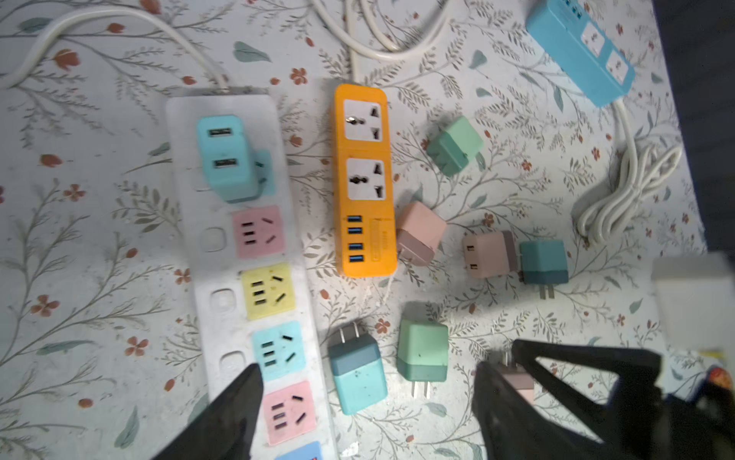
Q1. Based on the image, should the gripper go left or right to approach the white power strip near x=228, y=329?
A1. Left

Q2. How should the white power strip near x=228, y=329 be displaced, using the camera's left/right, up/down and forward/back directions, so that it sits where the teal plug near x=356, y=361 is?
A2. Right: 9.0 centimetres, down: 3.3 centimetres, forward: 2.5 centimetres

